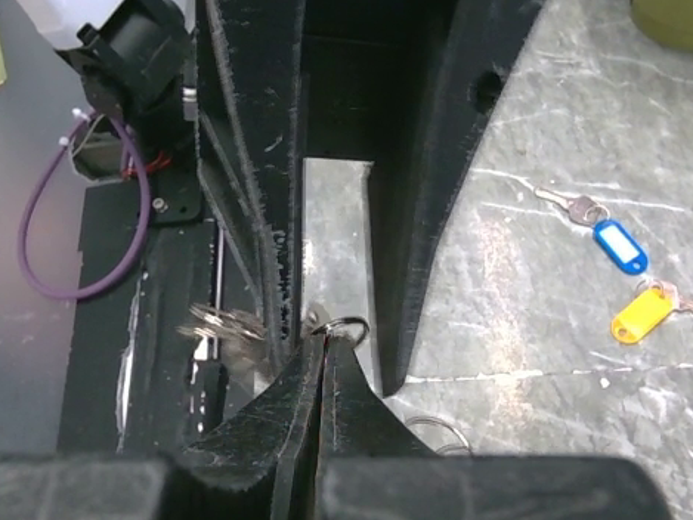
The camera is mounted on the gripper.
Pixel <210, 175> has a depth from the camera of 0.179 m.
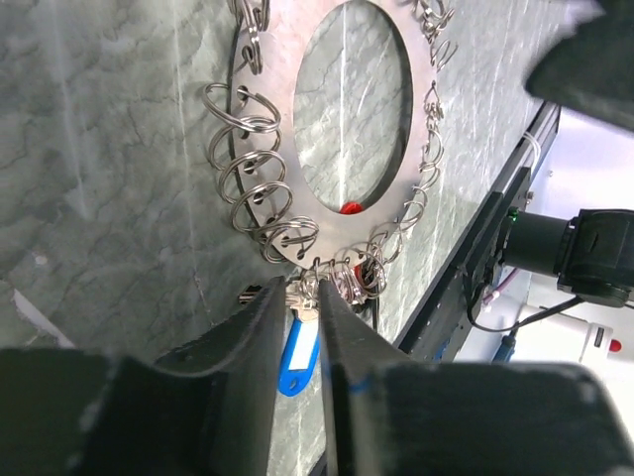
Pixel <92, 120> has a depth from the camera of 0.089 m.
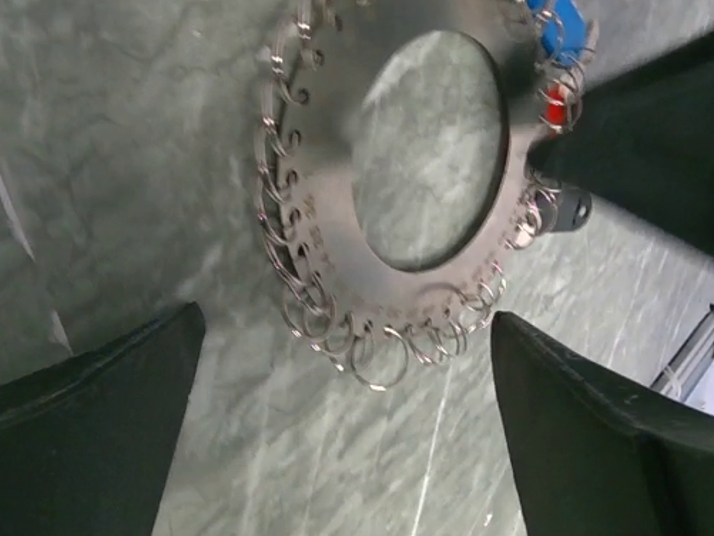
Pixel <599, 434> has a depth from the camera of 0.078 m.
